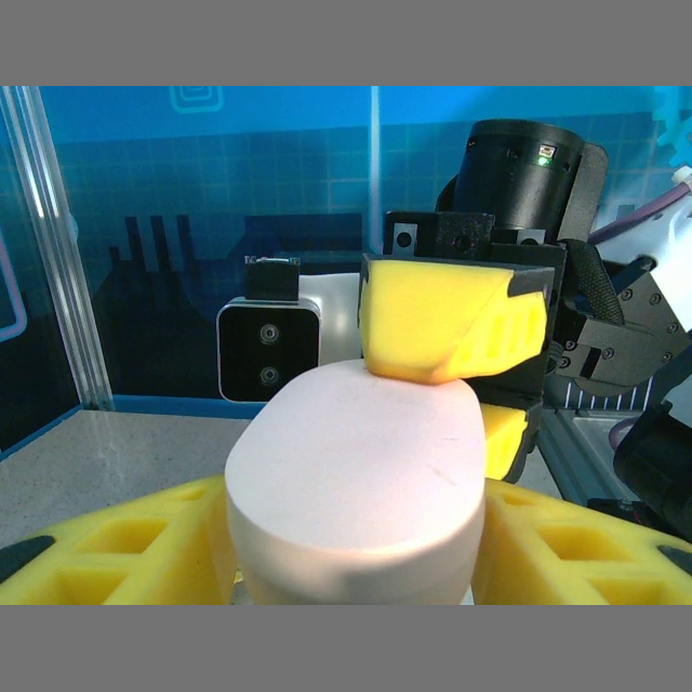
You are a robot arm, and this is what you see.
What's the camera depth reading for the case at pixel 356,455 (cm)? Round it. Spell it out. six centimetres
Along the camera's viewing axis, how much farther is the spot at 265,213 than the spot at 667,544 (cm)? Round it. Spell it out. fifty-five centimetres
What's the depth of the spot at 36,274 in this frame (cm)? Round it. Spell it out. sixty-four centimetres
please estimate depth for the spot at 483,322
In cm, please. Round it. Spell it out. nine centimetres
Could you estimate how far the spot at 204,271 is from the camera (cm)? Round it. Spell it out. sixty-six centimetres
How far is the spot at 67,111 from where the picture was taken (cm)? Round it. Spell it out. sixty centimetres
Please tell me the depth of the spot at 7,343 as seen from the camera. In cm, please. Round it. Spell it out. sixty centimetres
